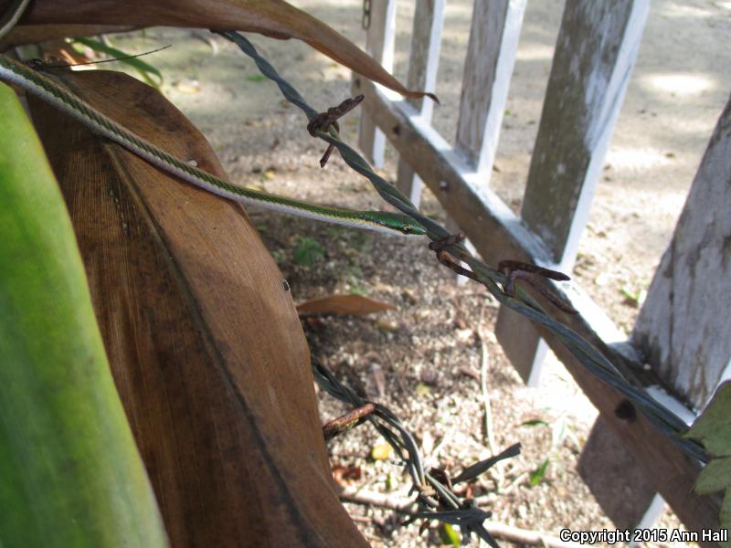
Distance of the dry brown leaf located at column 343, row 305 relative to the green leaf located at column 131, row 61? In mm, please. A rough figure will do.
Answer:
Approx. 243 mm.
What depth would a depth sensor at the camera report for the dry brown leaf located at column 343, row 305? In mm, please. A rough figure will do.
Answer:
Approx. 736 mm.
